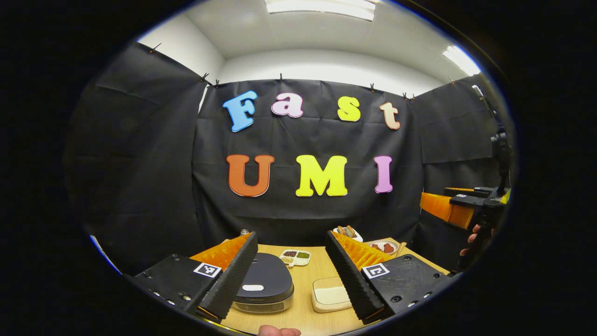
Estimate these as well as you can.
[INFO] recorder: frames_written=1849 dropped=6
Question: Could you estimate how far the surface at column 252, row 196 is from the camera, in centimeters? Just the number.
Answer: 89.2

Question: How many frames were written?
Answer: The log says 1849 frames were written.

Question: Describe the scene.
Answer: A two-jawed gripper with orange and black parts reaches over a wooden table holding a dark-lidded container, a pale container and some small dishes. Black cloth hangs behind the table, with big colorful letters on it spelling "Fast UMI". Another orange and black device and part of a hand are visible at the right.

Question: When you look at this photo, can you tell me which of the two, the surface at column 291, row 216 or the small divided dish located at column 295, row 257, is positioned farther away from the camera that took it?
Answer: surface at column 291, row 216

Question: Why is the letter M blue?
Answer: It's not blue; the M is yellow.

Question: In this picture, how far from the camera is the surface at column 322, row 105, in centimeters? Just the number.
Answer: 97.0

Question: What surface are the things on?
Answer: They are on a light wooden tabletop.

